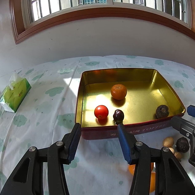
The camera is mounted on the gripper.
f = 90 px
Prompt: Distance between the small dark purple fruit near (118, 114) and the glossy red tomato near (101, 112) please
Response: 3.5 centimetres

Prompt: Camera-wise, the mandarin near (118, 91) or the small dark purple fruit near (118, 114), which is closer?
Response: the small dark purple fruit

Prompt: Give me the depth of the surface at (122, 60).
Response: 40.7 centimetres

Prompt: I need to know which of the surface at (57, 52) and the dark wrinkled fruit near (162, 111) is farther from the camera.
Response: the surface at (57, 52)

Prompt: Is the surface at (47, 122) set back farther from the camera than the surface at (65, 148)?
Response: yes

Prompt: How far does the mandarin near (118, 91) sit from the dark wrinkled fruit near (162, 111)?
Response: 11.7 centimetres

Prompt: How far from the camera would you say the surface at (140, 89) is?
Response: 26.5 centimetres

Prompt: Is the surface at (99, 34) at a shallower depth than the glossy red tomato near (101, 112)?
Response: no

